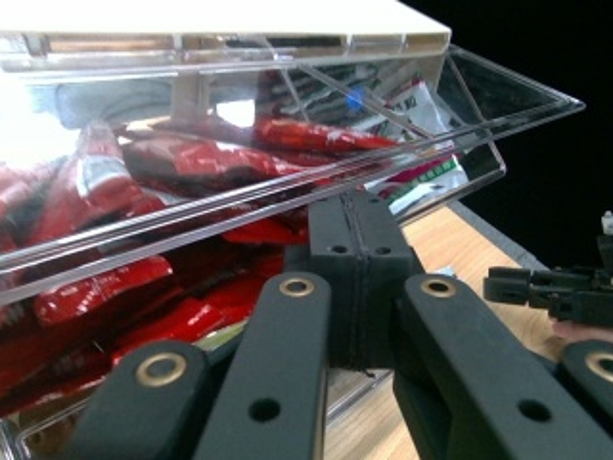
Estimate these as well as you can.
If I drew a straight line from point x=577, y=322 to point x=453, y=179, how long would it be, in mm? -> 224 mm
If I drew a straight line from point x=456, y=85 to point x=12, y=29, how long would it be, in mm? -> 221 mm
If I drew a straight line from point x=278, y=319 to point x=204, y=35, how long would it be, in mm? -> 127 mm
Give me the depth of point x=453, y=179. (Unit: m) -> 0.231 m
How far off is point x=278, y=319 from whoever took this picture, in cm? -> 6.9 cm
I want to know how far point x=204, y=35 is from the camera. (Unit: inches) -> 6.1 in
